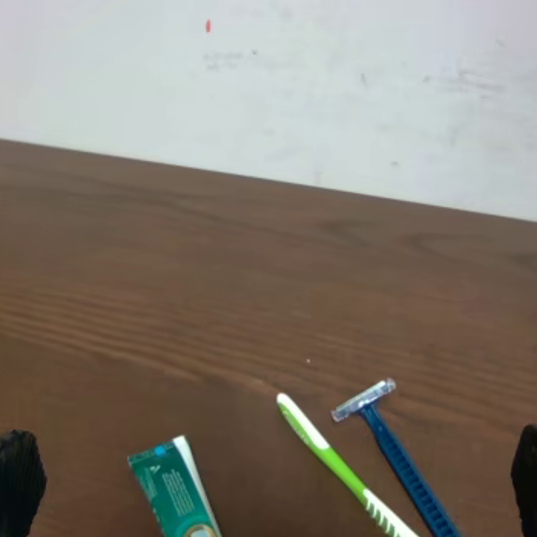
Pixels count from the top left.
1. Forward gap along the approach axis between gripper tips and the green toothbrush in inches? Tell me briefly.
Approx. 3.7 inches.
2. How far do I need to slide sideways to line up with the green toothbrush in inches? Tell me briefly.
Approximately 2.6 inches right.
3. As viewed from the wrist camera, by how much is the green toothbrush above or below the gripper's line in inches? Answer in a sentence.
You need 5.8 inches down.
